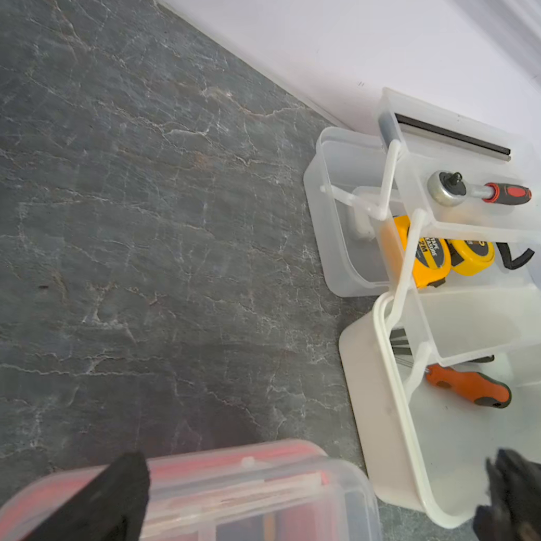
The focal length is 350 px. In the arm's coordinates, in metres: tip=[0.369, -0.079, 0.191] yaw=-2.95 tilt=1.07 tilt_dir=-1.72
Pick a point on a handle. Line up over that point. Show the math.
Handle: at (474, 385)
Where the gripper would land: (172, 476)
Error right in the image ≈ 0.282 m
Error up in the image ≈ 0.077 m
Image right, in the arm's axes = (cos(yaw), sin(yaw)) = (cos(-2.95), sin(-2.95)) = (-0.982, -0.190)
Image up, in the arm's axes = (-sin(yaw), cos(yaw)) = (0.190, -0.982)
Move = error right · image right + error up · image up = 0.282 · (-0.982, -0.190) + 0.077 · (0.190, -0.982) = (-0.262, -0.129) m
Target = tip + move = (0.369, -0.079) + (-0.262, -0.129) = (0.107, -0.208) m
Distance to move = √((-0.262)² + (-0.129)²) = 0.292 m
Lined up before the move (within 0.02 m)? 0.292 ≥ 0.02, so no
